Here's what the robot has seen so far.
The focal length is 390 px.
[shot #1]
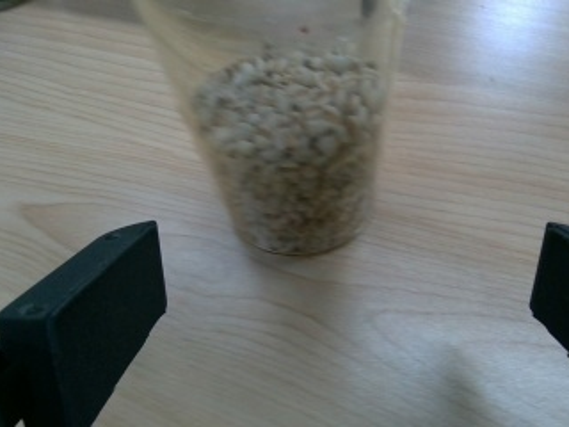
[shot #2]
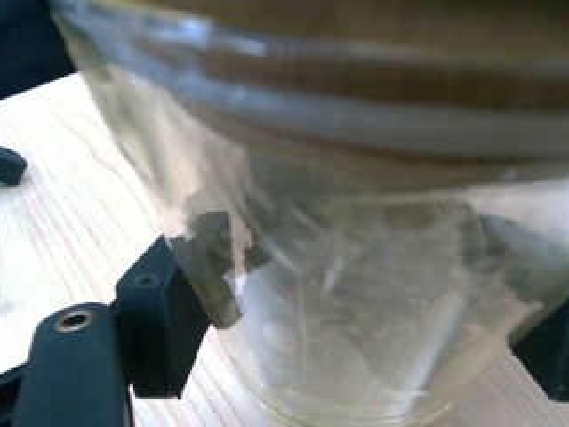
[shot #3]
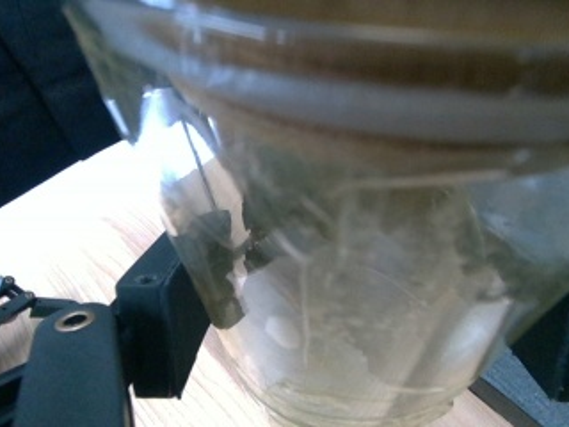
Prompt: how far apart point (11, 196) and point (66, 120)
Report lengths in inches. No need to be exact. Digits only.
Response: 10

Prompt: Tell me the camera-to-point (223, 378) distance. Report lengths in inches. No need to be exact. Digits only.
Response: 14

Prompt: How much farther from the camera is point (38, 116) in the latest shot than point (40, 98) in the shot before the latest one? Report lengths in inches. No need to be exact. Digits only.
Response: 29

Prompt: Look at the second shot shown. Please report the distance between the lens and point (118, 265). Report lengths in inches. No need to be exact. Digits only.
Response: 9

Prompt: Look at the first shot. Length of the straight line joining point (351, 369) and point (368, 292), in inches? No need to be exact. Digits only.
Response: 1

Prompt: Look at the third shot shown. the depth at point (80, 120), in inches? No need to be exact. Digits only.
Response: 45

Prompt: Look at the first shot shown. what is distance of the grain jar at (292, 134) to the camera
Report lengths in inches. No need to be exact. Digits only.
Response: 4

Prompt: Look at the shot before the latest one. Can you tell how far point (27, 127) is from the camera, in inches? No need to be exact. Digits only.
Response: 12

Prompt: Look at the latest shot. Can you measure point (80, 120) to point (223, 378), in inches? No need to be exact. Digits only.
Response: 41

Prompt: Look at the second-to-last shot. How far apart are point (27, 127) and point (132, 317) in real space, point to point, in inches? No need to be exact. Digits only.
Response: 12

